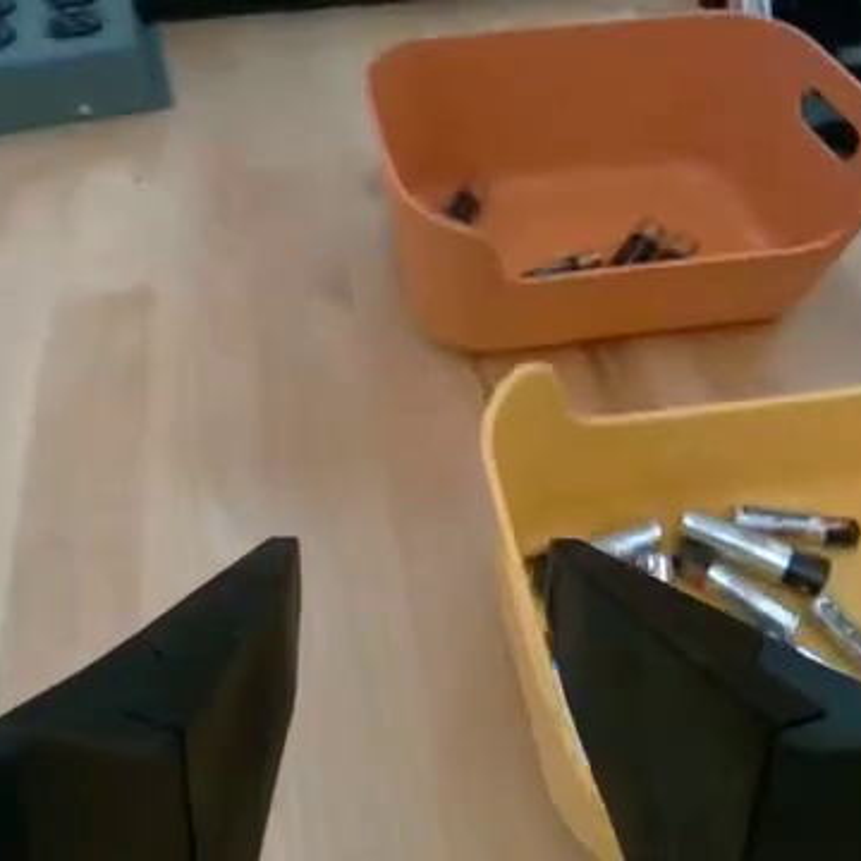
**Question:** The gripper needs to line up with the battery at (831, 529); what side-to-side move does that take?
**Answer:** 15.6 centimeters right

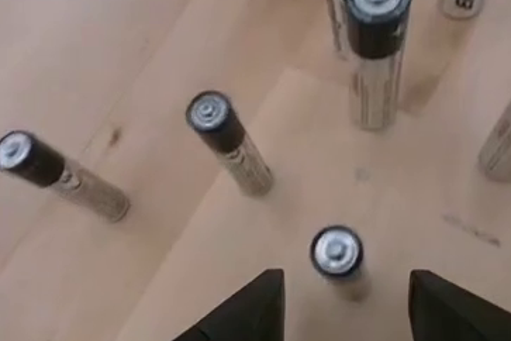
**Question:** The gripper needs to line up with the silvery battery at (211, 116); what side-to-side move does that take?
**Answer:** 3.2 centimeters left

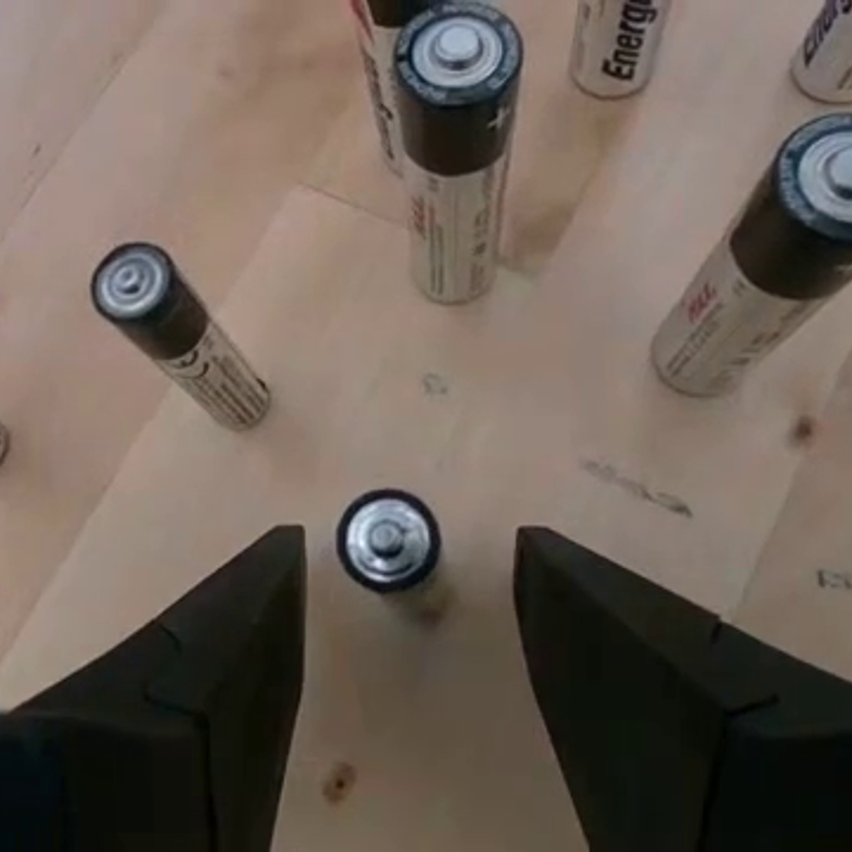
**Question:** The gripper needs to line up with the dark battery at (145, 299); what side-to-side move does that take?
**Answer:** 3.3 centimeters left

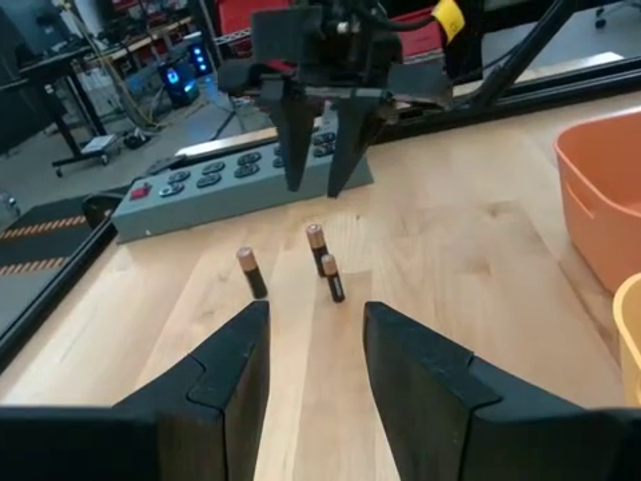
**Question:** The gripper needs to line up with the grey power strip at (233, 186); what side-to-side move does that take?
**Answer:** 7.6 centimeters left

